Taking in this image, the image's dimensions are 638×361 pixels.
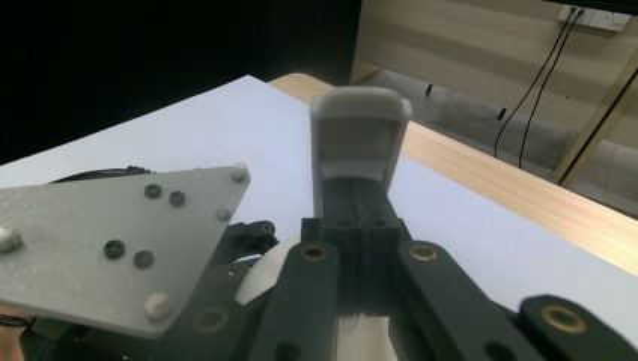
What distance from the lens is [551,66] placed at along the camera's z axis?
1112mm

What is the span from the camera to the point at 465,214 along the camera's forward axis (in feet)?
0.98

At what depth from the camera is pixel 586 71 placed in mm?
1064

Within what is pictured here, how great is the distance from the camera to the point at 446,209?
302 millimetres

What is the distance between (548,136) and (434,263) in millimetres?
1861

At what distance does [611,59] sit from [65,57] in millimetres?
1439

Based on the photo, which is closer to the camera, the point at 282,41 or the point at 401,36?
the point at 282,41

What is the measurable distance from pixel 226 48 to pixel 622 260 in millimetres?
836

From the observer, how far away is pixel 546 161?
1421mm

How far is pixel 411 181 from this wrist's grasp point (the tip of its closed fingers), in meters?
0.23

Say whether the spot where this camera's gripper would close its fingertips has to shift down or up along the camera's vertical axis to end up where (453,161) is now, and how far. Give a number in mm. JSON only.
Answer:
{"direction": "up", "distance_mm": 32}

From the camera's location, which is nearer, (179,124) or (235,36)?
(179,124)

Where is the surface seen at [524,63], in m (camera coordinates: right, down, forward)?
(0.740, -0.421, 1.161)

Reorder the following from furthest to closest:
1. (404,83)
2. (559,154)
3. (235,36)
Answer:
(404,83) > (559,154) > (235,36)

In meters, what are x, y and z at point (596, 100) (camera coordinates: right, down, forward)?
(0.939, -0.274, 1.091)

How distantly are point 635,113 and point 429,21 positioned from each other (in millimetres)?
755

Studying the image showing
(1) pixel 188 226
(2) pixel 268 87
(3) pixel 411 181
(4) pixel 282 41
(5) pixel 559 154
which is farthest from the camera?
(5) pixel 559 154

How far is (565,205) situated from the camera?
33.8 centimetres

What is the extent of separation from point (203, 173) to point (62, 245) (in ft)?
0.14

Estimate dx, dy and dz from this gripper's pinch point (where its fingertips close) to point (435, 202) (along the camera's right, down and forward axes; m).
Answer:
(0.102, 0.012, 0.196)

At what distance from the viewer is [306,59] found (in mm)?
1077

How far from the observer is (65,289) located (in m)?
0.07

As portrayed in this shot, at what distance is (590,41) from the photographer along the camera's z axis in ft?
3.33

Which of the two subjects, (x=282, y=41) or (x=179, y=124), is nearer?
(x=179, y=124)

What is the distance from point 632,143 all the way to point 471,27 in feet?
2.19

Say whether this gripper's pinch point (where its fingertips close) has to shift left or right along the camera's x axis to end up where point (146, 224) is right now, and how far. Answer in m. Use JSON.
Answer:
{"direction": "left", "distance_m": 0.055}

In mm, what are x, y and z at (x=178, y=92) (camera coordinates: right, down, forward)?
(-332, -212, 775)
